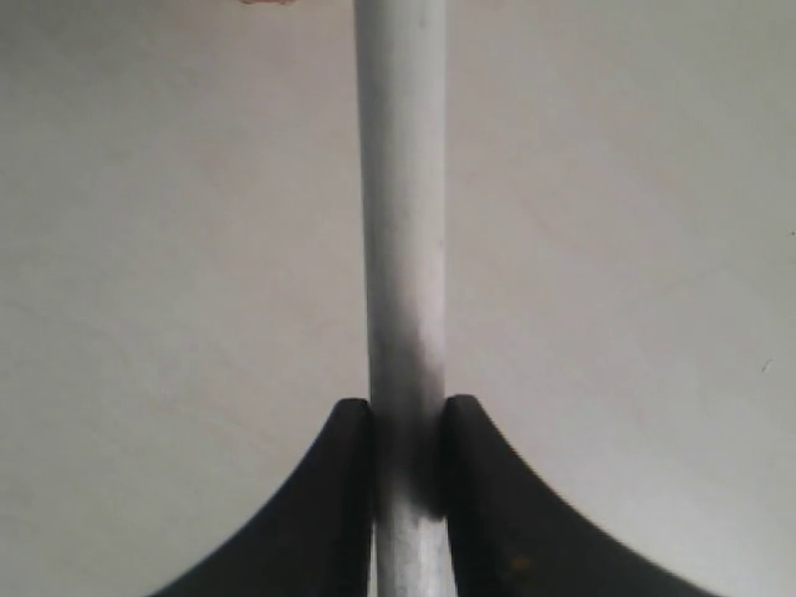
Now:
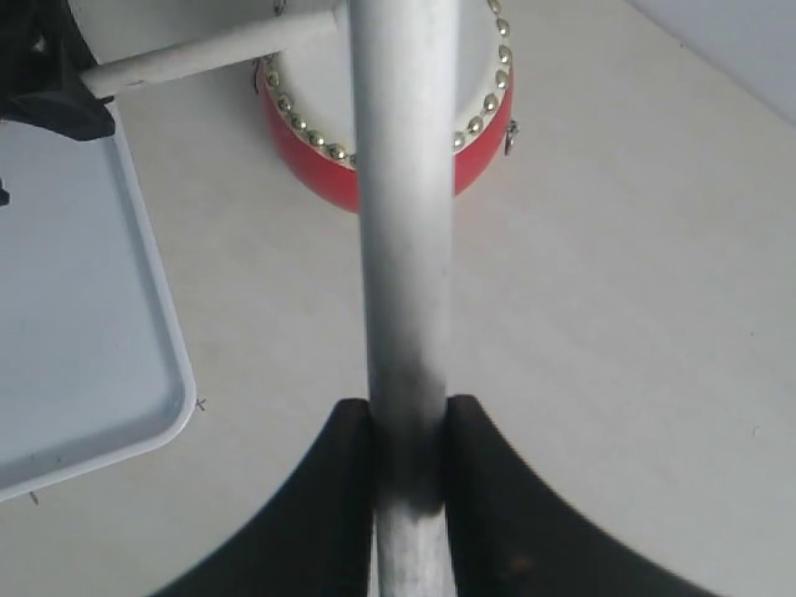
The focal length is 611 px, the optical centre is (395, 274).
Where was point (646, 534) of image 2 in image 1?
[601, 492]
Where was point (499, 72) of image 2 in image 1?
out of view
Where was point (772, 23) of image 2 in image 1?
out of view
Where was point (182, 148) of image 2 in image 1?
out of view
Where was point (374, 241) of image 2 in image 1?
moved
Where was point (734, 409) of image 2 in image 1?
[746, 335]
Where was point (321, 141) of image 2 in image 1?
out of view
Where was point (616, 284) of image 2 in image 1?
[616, 145]
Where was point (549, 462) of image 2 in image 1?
[483, 399]
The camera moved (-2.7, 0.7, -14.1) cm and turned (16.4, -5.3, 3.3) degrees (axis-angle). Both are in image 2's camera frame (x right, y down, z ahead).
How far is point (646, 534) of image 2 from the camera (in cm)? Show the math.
Same point in image 1: (601, 492)
Lens distortion: small
With the camera's turn undone = (601, 492) rotated by (-16.4, 5.3, -3.3) degrees = (728, 716)
Parallax in y = 716 - 534 = 182 px
Pixels from centre = 716 - 274 = 442 px
Depth = (focal length * move down - pixels from centre * move ahead) / parallax = (611 * 0.7 - 442 * (-14.1)) / 182 = (427.7 - (-6232.2)) / 182 = 6659.9 / 182 = 36.6 cm
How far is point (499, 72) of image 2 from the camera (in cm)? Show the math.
Same point in image 1: out of view, so can't triangulate
Depth by eye: about 29.8 cm
